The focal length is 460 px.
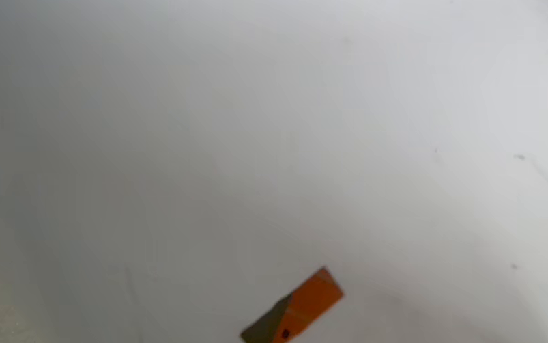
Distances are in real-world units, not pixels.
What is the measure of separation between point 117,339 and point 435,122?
85mm

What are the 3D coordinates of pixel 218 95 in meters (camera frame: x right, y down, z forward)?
(-0.011, -0.016, 0.110)

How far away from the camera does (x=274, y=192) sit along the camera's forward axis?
0.342ft

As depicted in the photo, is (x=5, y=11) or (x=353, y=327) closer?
(x=353, y=327)

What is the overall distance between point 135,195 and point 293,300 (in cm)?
4.1

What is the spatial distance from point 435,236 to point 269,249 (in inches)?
1.44

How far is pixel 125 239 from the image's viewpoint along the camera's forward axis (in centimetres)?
11.1

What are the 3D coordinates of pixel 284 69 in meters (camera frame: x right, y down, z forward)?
(0.003, -0.023, 0.110)

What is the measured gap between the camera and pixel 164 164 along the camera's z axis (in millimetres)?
110

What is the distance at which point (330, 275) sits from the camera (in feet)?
0.326

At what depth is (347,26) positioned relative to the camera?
0.112m

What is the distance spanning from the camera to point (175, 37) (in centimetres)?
11.3

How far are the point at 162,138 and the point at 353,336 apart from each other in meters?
0.058

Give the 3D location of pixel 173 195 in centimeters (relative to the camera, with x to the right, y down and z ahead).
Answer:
(-2.0, 0.5, 10.9)

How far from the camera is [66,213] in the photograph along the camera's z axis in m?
0.117

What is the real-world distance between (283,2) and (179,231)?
55mm

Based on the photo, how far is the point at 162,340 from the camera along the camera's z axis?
10.8cm

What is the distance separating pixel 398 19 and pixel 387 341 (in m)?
0.073

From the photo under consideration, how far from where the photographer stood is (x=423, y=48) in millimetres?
112
